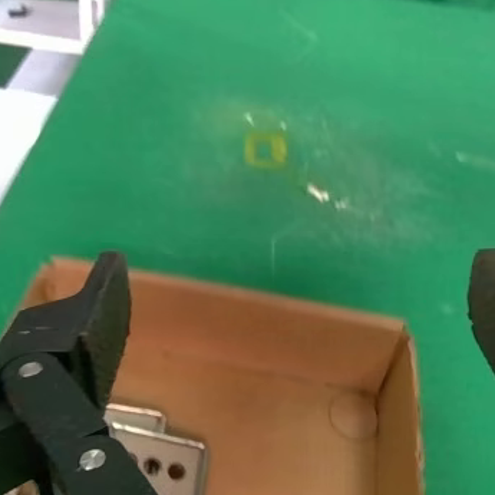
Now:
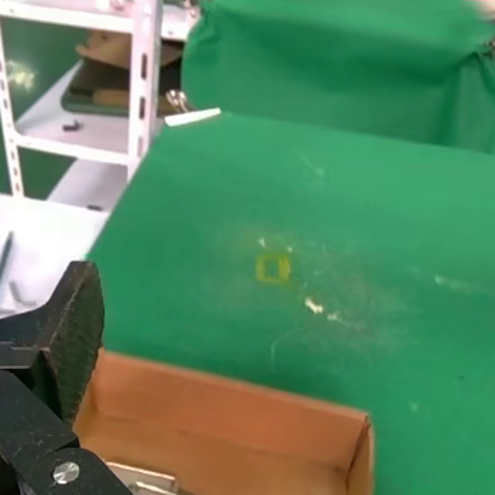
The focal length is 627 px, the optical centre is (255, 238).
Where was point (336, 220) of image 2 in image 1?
[336, 91]
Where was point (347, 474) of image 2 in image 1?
[377, 397]
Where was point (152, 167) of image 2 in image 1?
[110, 36]
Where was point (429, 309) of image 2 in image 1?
[454, 192]
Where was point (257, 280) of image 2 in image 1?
[247, 164]
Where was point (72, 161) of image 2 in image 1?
[24, 55]
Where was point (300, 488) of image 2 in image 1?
[319, 416]
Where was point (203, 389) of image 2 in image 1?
[191, 301]
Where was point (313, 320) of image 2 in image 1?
[318, 210]
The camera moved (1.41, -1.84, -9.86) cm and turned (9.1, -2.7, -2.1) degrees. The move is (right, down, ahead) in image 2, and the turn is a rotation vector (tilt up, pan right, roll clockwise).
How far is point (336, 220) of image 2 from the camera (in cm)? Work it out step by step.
Same point in image 1: (336, 91)
Lens distortion: small
With the camera's turn undone = (336, 91) rotated by (-9.1, 2.7, 2.1) degrees = (367, 196)
Shift in x = 367 − 336 = 31 px
Pixels from centre = 367 − 255 = 112 px
Depth = (focal length × move right − pixels from centre × move ahead) / shift = (627 × 1.41 − 112 × (-9.86)) / 31 = (884.07 − (-1104.32)) / 31 = 1988.39 / 31 = 64.1 cm
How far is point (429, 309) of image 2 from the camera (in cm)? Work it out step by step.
Same point in image 1: (454, 192)
Lens distortion: small
With the camera's turn undone = (454, 192) rotated by (-9.1, 2.7, 2.1) degrees = (487, 300)
Shift in x = 487 − 429 = 58 px
Pixels from centre = 487 − 255 = 232 px
Depth = (focal length × move right − pixels from centre × move ahead) / shift = (627 × 1.41 − 232 × (-9.86)) / 58 = (884.07 − (-2287.52)) / 58 = 3171.59 / 58 = 54.7 cm
